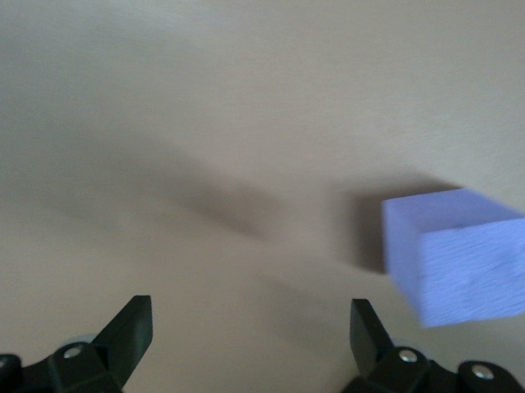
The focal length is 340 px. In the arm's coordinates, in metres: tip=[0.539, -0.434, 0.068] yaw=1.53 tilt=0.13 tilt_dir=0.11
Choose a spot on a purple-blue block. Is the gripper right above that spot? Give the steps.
Purple-blue block: pixel (457, 245)
Where the gripper would land: (256, 252)
Error right in the picture ≈ 0.108 m
Error up in the picture ≈ 0.025 m
Picture right, in the arm's axes = (cos(yaw), sin(yaw)) = (cos(1.53), sin(1.53)) = (0.041, 0.999)
Picture up, in the arm's axes = (-sin(yaw), cos(yaw)) = (-0.999, 0.041)
Move = error right * picture right + error up * picture up = 0.108 * (0.041, 0.999) + 0.025 * (-0.999, 0.041) = (-0.021, 0.109) m
Target = tip + move = (0.539, -0.434) + (-0.021, 0.109) = (0.518, -0.325) m
Distance to move = sqrt((-0.021)^2 + 0.109^2) = 0.111 m
Lined up (within 0.02 m)? 0.111 >= 0.02, so no
